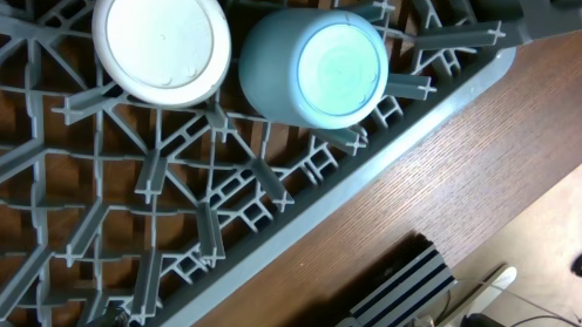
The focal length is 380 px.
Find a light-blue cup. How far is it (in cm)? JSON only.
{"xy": [313, 59], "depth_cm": 18.4}
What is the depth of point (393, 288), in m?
0.366
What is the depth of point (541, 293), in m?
1.755
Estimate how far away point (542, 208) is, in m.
1.577
